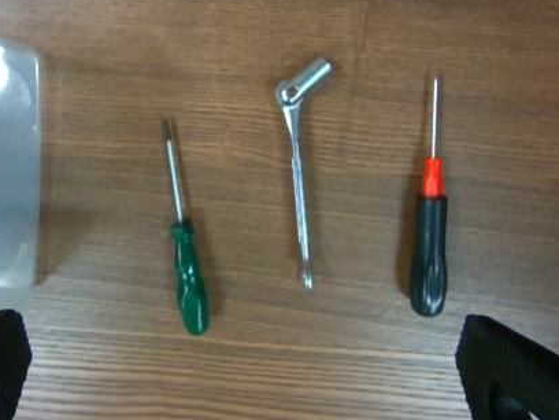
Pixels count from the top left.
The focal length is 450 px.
Q1. 9.4 cm forward along the gripper axis — would that still leave it short of the green screwdriver at pixel (191,288)?
A1. yes

Q2. Along the gripper's own up/down axis, how far is the small metal socket wrench from the gripper's pointing line (cm)?
A2. 0.4 cm up in the wrist view.

Q3. For the next grasp on the small metal socket wrench, shift left or shift right?
A3. The answer is right.

Q4. How distant is the red-and-black screwdriver at pixel (429,276) from the gripper fingertips (cm)?
A4. Approximately 21.0 cm.

Q5. remaining TCP advance to the small metal socket wrench (cm)?
A5. 19.1 cm more.

Q6. Say whether the arm needs to shift left or right to align with the green screwdriver at pixel (191,288).
A6. Left, I think.

